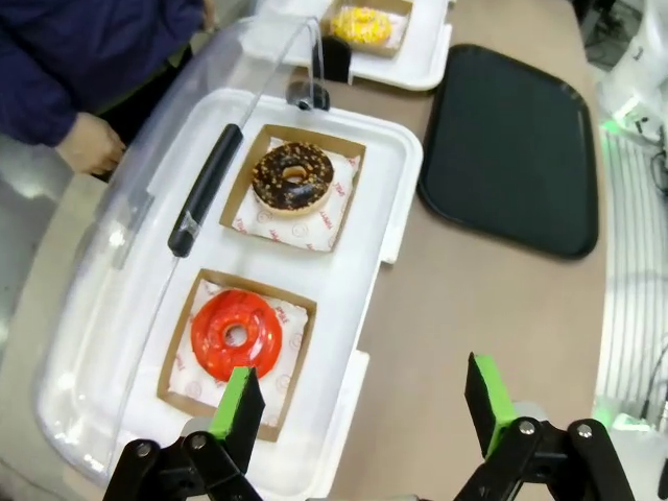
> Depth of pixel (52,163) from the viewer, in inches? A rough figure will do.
It's about 60 inches away.
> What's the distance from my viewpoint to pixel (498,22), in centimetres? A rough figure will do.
The depth is 58 centimetres.
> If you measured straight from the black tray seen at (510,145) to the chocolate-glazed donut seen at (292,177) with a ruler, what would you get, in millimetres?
It's about 307 millimetres.
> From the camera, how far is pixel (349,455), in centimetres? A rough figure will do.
Around 35 centimetres.
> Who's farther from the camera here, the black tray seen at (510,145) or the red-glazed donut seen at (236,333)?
That's the black tray.
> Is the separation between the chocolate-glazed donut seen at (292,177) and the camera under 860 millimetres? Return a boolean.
true
